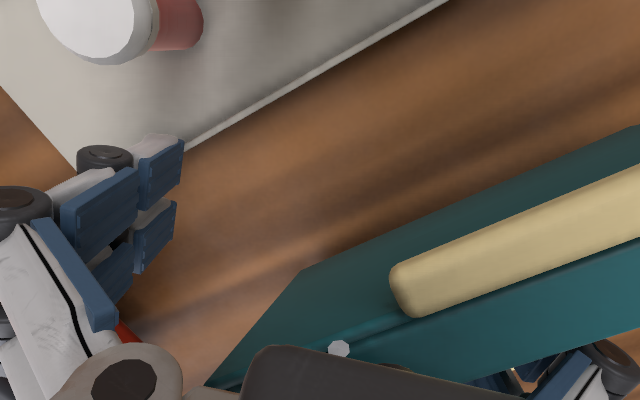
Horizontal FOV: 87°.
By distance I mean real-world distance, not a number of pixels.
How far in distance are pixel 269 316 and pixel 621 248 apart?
3.49 inches

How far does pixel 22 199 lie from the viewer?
7.3 cm

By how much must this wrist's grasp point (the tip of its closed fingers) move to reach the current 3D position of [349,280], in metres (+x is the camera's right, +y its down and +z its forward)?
(0.011, 0.012, -0.045)

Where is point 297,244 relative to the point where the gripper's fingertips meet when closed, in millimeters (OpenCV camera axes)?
(-10, 12, 35)

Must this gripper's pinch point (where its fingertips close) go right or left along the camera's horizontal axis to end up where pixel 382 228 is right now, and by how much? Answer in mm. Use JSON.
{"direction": "right", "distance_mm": 35}

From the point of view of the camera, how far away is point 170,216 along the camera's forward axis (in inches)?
5.50

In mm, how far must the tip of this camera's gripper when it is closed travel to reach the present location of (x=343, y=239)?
37

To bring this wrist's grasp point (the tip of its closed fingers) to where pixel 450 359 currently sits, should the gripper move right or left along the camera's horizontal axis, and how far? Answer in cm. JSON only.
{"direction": "right", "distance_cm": 2.7}

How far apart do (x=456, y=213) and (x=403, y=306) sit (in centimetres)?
7.5

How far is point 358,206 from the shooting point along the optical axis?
174mm

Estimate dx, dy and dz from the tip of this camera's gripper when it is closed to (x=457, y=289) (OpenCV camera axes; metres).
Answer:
(0.025, 0.003, -0.092)

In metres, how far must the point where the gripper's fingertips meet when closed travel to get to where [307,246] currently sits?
0.04

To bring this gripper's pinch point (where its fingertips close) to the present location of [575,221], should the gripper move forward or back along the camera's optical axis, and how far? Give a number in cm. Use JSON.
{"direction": "back", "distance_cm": 9.6}

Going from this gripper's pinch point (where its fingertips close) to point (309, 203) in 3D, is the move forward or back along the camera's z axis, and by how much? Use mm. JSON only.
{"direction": "forward", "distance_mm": 24}

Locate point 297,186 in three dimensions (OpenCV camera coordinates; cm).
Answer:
(-1.1, -0.7, 17.0)

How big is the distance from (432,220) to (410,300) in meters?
0.08

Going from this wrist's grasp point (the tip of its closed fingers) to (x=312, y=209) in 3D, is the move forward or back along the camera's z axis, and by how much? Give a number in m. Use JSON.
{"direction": "forward", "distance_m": 0.026}

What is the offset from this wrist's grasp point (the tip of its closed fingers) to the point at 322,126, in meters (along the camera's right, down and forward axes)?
(0.003, -0.047, 0.007)

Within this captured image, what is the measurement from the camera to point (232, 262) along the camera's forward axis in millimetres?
190

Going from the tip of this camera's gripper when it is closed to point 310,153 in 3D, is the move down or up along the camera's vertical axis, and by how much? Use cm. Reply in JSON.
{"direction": "up", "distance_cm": 3.5}
